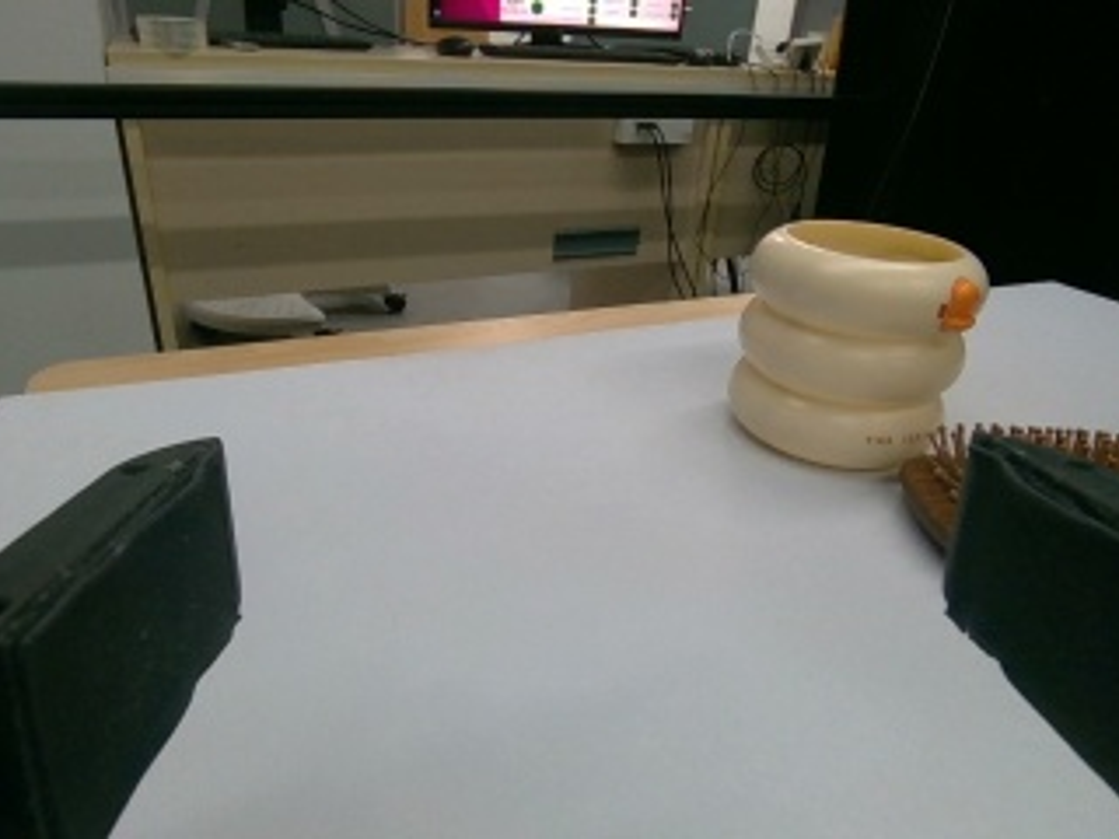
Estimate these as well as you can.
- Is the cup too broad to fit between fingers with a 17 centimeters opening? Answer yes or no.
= No.
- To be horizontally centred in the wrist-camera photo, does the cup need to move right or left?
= left
